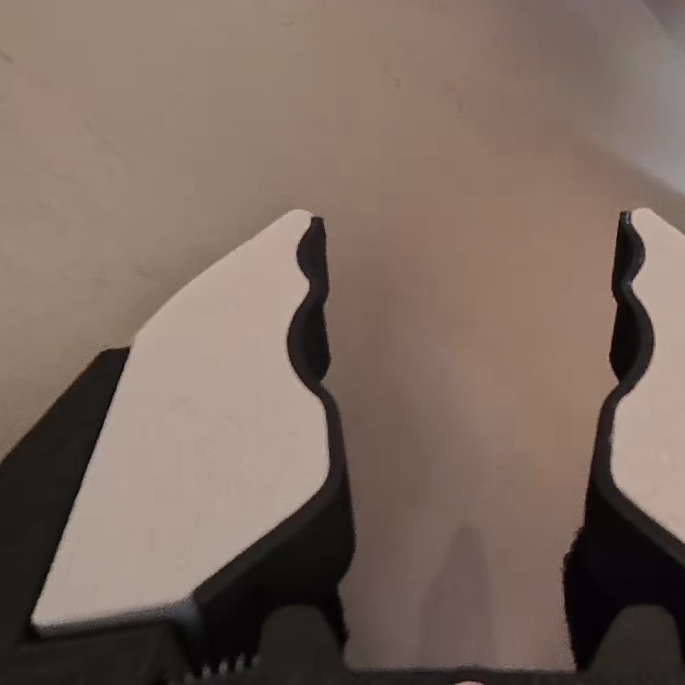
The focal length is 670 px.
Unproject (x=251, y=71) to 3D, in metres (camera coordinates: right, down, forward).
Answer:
(-0.029, -0.096, 0.233)

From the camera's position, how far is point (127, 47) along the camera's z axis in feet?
0.716

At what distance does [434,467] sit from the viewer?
0.662ft

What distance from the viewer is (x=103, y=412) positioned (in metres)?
0.089

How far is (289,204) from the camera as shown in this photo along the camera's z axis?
218 mm

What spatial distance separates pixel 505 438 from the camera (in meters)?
0.214

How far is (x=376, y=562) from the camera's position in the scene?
0.186m

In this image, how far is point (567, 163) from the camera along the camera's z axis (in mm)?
280

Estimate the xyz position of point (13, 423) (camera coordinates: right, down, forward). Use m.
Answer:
(-0.069, 0.015, 0.170)

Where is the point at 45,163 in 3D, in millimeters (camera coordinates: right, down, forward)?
(-77, -51, 195)

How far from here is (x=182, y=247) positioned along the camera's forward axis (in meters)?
0.200

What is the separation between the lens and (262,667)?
6.2cm
